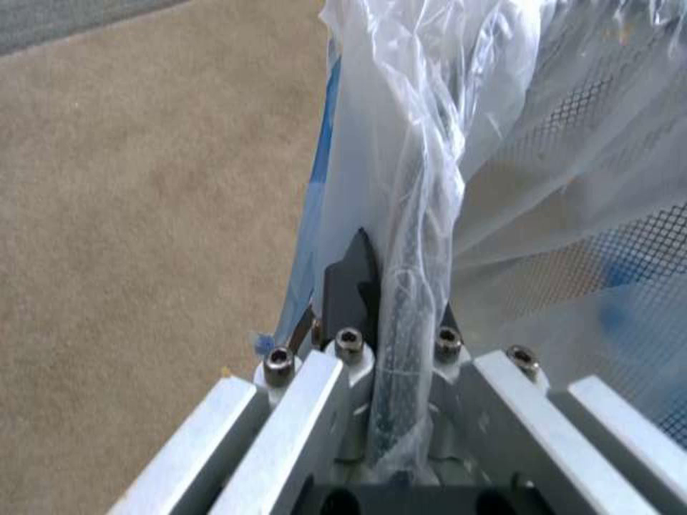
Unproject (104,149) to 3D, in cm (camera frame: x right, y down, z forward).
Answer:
(-40.3, -14.1, 58.8)

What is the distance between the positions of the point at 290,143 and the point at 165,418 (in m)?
0.491

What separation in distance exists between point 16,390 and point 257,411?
1.672ft

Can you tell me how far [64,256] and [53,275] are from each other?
0.025 m

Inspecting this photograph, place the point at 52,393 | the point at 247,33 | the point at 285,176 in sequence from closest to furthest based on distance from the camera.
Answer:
the point at 52,393 → the point at 285,176 → the point at 247,33

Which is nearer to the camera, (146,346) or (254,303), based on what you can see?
(146,346)

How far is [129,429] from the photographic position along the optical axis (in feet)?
1.479

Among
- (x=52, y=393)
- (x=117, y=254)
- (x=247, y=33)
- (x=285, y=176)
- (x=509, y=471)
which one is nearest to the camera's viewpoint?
(x=509, y=471)

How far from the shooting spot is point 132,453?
1.448 feet

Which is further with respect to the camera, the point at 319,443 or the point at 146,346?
the point at 146,346

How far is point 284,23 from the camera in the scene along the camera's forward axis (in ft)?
3.150

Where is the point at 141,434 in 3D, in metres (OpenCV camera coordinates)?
(-0.263, 0.171, 0.454)

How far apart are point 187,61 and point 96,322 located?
469 millimetres

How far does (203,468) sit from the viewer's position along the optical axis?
0.219 feet

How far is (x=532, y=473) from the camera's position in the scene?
6.9cm

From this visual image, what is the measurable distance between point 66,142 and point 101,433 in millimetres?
363

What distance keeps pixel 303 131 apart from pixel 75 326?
1.740 feet

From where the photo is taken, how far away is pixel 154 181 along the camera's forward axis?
1.984 ft

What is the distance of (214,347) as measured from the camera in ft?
1.767

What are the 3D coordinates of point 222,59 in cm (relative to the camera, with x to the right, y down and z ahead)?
(-27.6, -34.6, 79.9)

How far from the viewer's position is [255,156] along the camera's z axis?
726 mm

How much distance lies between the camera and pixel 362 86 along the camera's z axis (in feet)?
0.408

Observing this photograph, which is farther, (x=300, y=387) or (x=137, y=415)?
(x=137, y=415)
